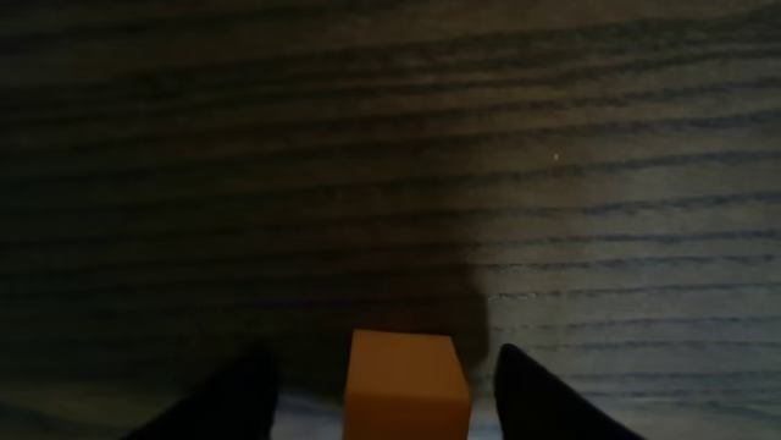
Q1. Camera-to-orange cube at (408,402) range? (in centimeters) Round it. Spell it out.
A1. eight centimetres

